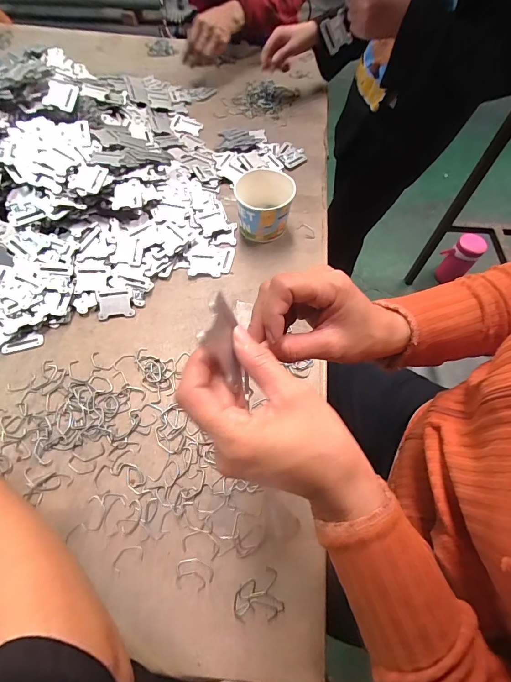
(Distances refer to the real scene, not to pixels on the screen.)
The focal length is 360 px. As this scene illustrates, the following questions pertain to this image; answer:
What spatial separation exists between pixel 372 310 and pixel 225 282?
32.1 cm

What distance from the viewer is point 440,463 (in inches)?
11.96

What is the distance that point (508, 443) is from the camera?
0.220 meters

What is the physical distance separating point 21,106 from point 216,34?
45.3cm

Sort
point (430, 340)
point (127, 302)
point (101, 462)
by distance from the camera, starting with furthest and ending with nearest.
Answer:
point (127, 302), point (101, 462), point (430, 340)

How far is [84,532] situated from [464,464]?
36.8cm

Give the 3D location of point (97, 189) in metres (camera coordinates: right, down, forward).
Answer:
(-0.227, -0.218, 0.512)

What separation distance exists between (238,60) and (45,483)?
1006mm

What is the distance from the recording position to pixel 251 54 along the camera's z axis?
925mm

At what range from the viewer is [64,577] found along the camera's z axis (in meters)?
0.189

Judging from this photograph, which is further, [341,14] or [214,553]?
[341,14]

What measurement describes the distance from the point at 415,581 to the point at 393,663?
48mm

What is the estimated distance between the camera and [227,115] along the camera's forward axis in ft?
2.495

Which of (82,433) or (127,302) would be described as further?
(127,302)

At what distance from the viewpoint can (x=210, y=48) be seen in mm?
758

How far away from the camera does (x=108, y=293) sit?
0.503m

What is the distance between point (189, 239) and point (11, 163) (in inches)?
10.41

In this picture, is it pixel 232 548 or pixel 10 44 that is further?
pixel 10 44

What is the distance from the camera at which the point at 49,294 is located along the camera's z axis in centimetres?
48.7

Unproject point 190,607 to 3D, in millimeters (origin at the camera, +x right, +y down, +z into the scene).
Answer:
(-63, 260, 346)

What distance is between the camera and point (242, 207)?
53.7cm

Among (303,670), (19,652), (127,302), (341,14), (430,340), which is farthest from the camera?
(341,14)

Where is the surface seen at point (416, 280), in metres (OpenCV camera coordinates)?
(0.716, -0.266, 1.576)
